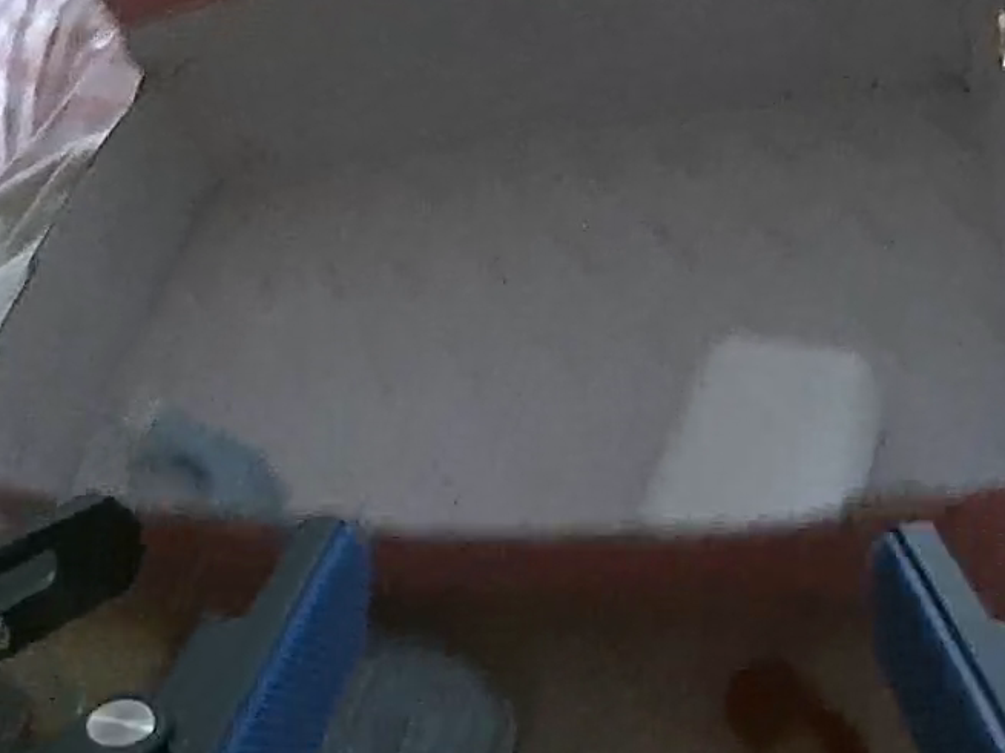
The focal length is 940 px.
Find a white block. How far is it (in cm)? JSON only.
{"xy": [774, 437], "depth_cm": 18.6}
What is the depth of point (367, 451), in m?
0.234
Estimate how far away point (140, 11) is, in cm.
27.8
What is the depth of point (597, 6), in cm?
26.4
